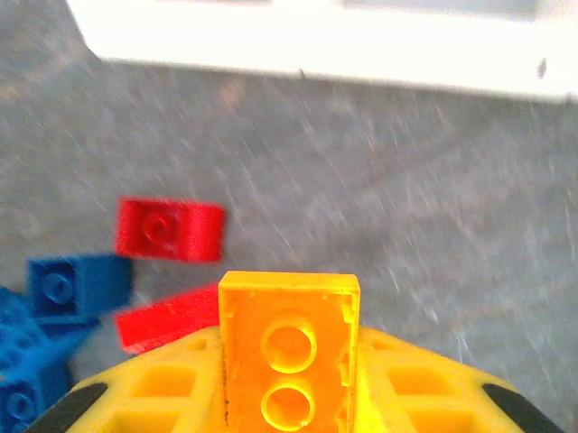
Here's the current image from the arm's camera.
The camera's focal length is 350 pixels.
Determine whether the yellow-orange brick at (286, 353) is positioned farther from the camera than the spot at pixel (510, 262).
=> Nope.
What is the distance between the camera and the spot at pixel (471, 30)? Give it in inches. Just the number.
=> 5.7
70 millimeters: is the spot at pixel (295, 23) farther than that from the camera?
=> Yep.
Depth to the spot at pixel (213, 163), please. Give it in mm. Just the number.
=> 210
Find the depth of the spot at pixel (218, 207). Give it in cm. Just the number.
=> 19.8
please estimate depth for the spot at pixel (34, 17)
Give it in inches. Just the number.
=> 9.5
